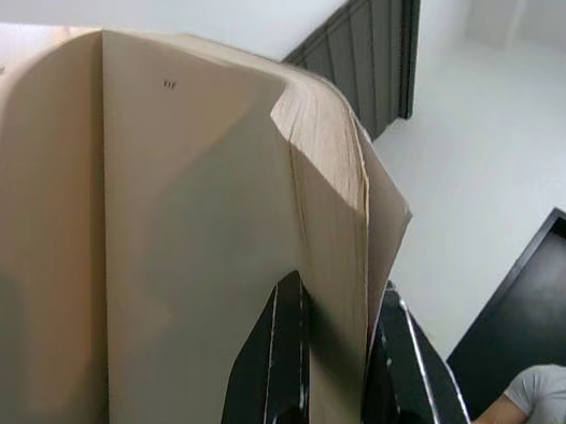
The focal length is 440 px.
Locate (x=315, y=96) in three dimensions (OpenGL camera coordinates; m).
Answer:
(0.007, 0.026, -0.096)

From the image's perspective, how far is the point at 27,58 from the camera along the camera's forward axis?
165mm

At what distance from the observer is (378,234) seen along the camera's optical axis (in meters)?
0.076

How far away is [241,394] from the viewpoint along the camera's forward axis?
70 mm

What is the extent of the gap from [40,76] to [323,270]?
0.483ft

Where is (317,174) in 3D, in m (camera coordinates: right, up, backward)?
(0.007, 0.007, -0.085)

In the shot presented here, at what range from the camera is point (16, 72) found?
0.163m

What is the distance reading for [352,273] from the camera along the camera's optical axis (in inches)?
3.10

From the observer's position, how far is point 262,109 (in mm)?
113

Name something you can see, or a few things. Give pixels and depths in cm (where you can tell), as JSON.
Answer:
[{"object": "fanned pages", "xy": [326, 258], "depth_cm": 8.5}, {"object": "person", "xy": [564, 394]}]

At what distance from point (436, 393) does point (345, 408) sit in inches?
0.88

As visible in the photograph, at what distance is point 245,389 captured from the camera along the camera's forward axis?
71 millimetres

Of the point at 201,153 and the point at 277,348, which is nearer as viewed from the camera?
the point at 277,348

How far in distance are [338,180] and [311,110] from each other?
0.021 metres

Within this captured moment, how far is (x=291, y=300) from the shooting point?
0.083 meters

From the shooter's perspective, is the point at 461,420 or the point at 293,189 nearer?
the point at 461,420

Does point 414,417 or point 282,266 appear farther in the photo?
point 282,266
